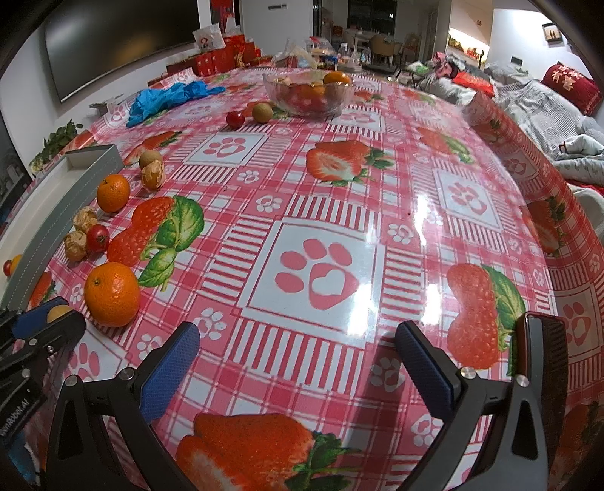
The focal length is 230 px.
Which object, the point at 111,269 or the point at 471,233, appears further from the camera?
the point at 471,233

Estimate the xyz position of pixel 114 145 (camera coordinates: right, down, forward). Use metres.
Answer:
(-0.217, -0.135, 0.189)

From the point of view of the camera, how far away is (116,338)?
0.11 meters

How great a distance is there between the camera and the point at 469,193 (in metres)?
0.18

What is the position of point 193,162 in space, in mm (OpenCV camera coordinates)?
(-105, -97, 206)

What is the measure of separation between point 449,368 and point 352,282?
0.07m

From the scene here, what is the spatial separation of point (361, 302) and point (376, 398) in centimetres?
5.3

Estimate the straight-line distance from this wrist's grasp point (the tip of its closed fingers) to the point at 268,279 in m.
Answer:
0.03

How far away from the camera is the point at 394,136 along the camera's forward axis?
0.775 feet

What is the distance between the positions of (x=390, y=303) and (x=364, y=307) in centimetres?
1.6

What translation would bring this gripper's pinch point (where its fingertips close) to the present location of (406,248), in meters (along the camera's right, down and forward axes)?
(0.073, -0.043, 0.013)

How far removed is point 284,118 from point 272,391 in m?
0.29

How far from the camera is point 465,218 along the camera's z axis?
0.16m

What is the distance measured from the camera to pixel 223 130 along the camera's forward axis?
0.808ft

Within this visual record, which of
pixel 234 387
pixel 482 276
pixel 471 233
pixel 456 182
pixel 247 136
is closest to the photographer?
pixel 234 387

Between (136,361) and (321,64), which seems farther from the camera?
(321,64)

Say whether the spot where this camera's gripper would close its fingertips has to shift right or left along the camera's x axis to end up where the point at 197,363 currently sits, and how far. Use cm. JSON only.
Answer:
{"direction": "left", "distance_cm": 5.2}

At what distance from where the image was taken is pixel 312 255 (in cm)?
13.9

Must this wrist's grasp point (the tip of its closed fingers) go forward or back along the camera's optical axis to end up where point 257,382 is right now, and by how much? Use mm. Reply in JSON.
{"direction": "back", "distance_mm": 30}

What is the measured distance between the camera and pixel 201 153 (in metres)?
0.21

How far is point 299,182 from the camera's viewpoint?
180 millimetres

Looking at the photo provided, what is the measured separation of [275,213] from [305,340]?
9.0 centimetres

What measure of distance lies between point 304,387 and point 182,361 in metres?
0.06

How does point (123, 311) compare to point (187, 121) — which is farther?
point (187, 121)

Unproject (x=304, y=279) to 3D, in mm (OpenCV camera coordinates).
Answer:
(5, 12, 130)

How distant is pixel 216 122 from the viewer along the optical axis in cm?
26.2

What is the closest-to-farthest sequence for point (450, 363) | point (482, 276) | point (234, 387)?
point (450, 363) → point (234, 387) → point (482, 276)
